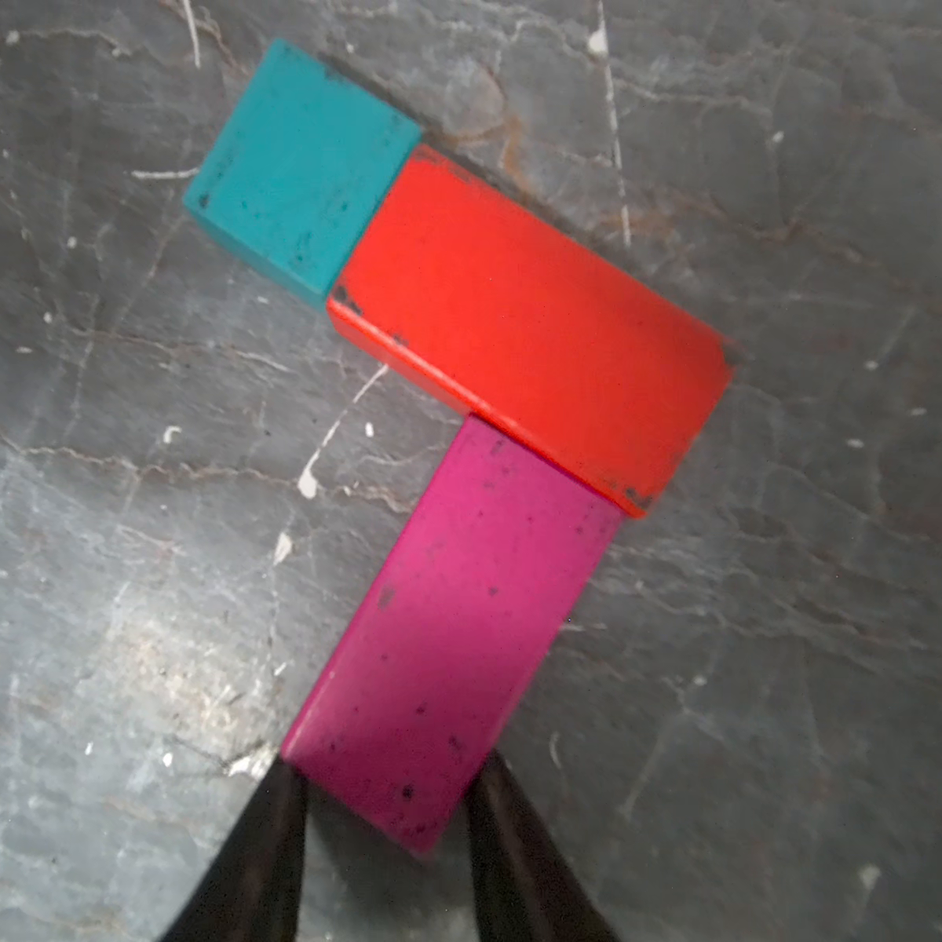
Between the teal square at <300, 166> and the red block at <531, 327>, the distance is 44 mm.
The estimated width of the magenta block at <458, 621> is 28 mm.
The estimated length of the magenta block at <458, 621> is 59 mm.
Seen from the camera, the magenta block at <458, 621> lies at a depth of 83 mm.
